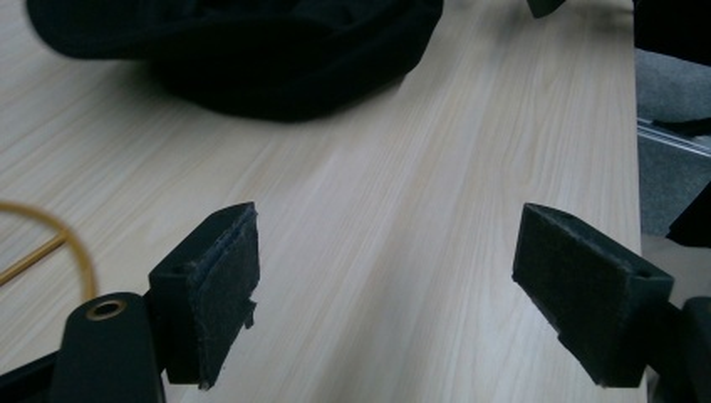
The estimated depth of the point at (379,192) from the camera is 22.1 cm.
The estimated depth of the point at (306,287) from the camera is 18.6 cm.
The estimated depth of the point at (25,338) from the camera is 16.5 cm.
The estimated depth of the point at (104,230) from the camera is 19.7 cm.
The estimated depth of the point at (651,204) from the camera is 108.3 cm.
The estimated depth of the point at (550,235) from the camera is 8.6 cm.
